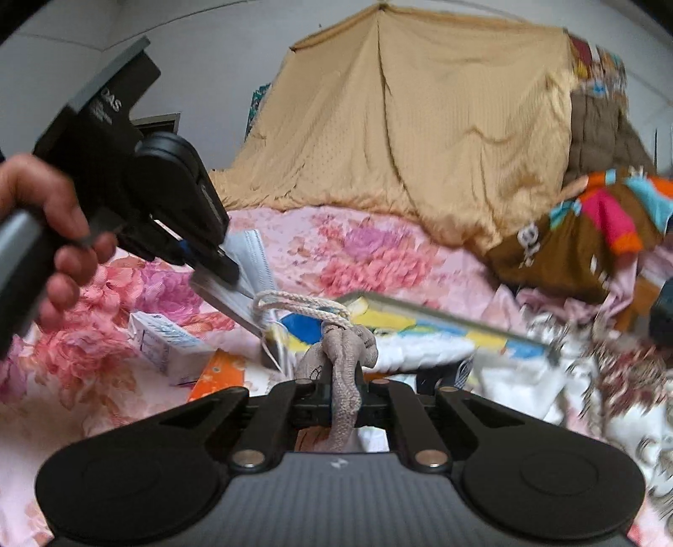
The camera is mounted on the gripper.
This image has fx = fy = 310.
Can you tell me whether the point at column 258, row 103 or the point at column 427, row 253 is closer to the camera? Return JSON.
=> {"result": "point at column 427, row 253"}
From where this photo was taken, how far away is the point at column 383, row 193 in m? Return JSON.
=> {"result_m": 0.840}
what depth is the point at column 456, row 188 at
Measure in m. Return JSON.
=> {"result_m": 0.877}
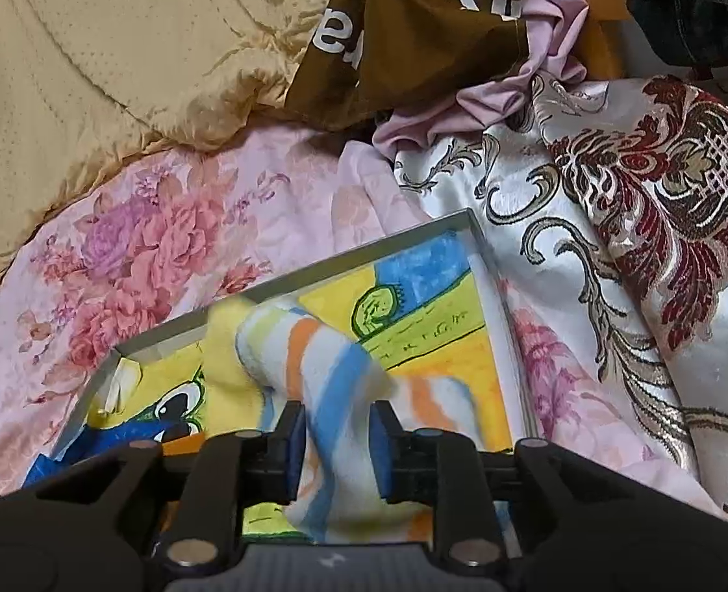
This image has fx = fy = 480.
Can you tell me whether the point at column 259, row 4 or the point at column 676, row 360 is closer to the camera? Return JSON.
=> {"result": "point at column 676, row 360"}
From where this photo was taken, how far away is the point at column 283, row 101 in m? Return JSON.
=> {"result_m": 0.564}
what depth is the point at column 454, row 166 at
Measure in m. Return JSON.
=> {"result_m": 0.412}
